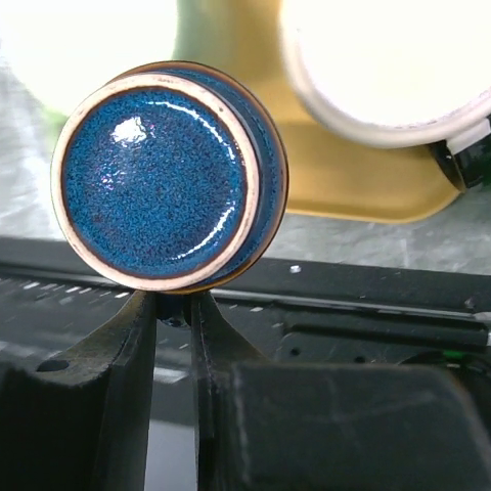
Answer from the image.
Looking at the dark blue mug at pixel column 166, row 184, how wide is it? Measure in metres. About 0.059 m.
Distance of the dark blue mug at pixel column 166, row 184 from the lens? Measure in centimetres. It's 9.5 cm away.
